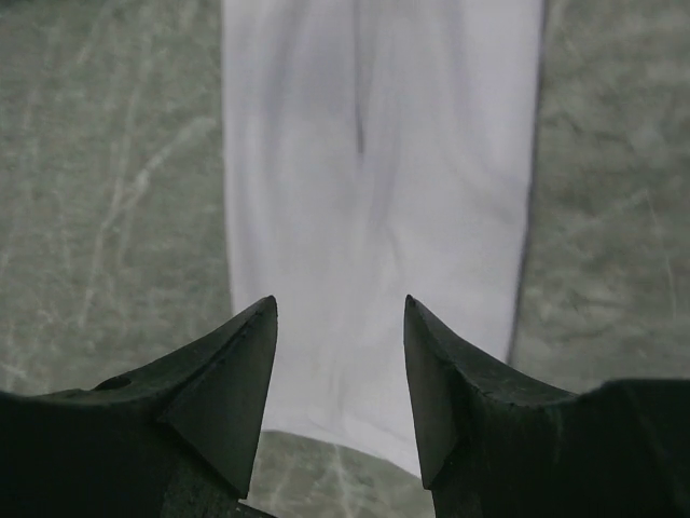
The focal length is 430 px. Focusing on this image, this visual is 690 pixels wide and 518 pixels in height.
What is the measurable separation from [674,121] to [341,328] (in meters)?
0.226

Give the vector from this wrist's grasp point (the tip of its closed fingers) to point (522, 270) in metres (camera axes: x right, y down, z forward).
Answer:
(0.105, -0.011, 0.099)

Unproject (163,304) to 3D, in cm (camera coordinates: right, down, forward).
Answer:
(-16.4, 4.1, 36.4)

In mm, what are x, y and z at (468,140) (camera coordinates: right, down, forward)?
(69, -70, 255)

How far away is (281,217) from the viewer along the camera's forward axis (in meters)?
0.311

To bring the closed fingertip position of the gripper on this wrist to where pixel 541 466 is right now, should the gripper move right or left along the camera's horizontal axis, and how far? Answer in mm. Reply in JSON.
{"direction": "right", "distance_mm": 26}

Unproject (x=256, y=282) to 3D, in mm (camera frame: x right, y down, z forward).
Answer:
(-74, 19, 324)

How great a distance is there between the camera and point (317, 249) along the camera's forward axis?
0.988 feet

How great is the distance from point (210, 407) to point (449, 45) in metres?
0.249

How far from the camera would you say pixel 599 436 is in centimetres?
3.5

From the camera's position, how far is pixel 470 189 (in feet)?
0.842

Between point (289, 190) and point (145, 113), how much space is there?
15.8cm

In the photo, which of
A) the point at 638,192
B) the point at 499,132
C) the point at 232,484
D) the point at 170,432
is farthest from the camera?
the point at 499,132

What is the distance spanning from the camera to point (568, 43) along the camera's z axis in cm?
23.0

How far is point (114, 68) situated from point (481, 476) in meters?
0.428

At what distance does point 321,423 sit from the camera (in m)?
0.310

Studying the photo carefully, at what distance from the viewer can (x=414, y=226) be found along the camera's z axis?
0.892ft

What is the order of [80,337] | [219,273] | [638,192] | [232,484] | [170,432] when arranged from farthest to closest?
[80,337] → [219,273] → [638,192] → [232,484] → [170,432]

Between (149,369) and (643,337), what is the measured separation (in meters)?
0.244

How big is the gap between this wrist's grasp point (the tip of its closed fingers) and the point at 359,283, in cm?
14.1

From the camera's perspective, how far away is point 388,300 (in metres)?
0.283

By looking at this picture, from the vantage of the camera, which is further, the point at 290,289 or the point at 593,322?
the point at 290,289

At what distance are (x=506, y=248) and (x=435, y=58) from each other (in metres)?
0.124

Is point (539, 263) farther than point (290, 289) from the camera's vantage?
No

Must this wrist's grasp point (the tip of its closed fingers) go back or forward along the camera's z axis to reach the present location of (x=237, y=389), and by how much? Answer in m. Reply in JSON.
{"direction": "back", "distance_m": 0.048}

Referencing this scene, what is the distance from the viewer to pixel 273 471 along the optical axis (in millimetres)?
332

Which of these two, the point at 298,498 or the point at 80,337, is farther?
the point at 80,337
